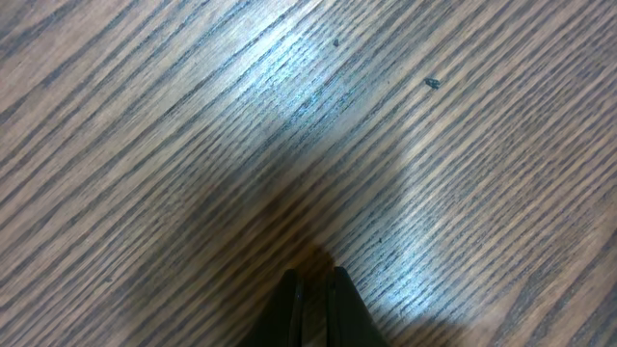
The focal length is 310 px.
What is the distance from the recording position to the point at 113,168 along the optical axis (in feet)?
0.304

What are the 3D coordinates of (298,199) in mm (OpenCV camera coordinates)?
(-3, 8, 95)

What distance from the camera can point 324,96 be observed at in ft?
0.308

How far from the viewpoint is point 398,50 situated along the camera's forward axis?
0.094 m

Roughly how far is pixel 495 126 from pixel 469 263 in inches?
1.72

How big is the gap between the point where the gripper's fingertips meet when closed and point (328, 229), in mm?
18

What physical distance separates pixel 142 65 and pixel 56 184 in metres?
0.044

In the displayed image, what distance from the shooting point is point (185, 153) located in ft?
0.306

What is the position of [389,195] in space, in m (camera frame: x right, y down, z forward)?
(0.025, 0.006, 0.096)

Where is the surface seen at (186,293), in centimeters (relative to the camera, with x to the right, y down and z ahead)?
(-3.8, 3.7, 9.6)

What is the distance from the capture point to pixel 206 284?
0.096m

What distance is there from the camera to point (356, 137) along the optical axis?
9.5 centimetres

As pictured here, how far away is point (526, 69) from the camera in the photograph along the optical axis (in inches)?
3.77

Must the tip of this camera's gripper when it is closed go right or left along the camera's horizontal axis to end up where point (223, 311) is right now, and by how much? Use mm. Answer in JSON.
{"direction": "left", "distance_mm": 26}

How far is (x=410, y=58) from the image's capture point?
0.094 metres

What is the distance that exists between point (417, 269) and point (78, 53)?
12.1 centimetres

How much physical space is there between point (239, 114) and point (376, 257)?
61mm

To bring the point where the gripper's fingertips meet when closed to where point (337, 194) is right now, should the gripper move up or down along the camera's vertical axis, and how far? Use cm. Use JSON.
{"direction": "up", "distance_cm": 2.8}

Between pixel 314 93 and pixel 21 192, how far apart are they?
9.2 cm

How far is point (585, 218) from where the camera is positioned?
100mm

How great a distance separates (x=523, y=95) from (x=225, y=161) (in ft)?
0.309

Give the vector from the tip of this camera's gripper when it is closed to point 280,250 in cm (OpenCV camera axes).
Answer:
(-0.8, -1.0, 0.1)
